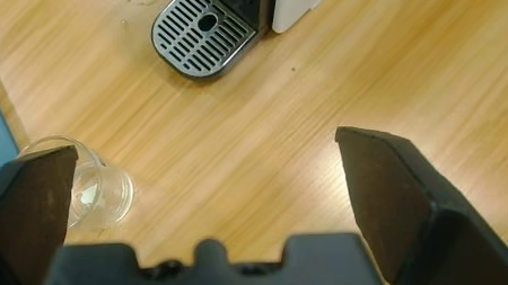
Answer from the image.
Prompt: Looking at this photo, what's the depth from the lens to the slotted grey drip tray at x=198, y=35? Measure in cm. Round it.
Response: 31 centimetres.

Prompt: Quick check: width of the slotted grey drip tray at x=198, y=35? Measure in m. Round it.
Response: 0.08 metres.

